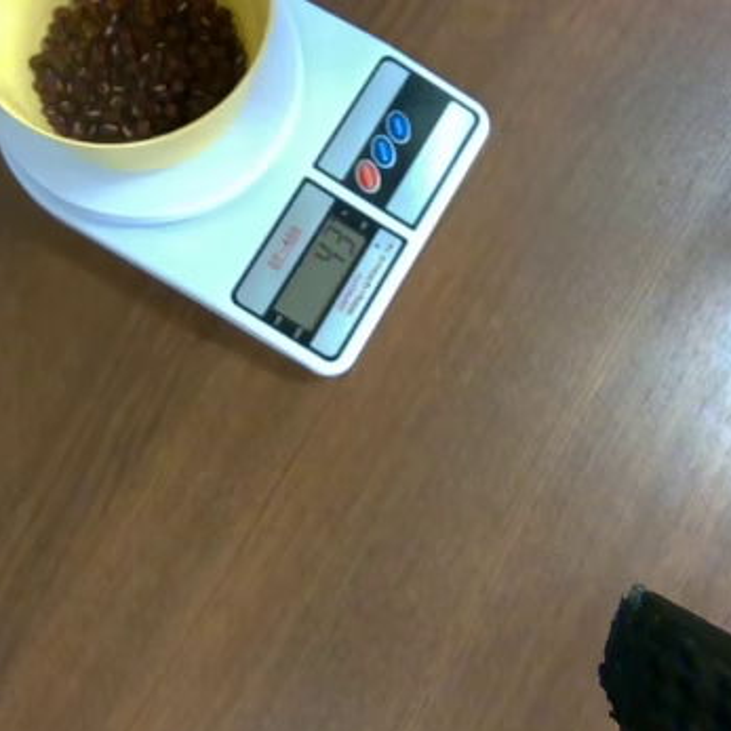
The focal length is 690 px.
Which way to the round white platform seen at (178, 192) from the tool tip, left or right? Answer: left
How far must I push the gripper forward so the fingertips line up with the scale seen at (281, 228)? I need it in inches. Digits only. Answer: 9.4
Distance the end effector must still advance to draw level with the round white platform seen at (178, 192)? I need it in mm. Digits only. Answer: 234
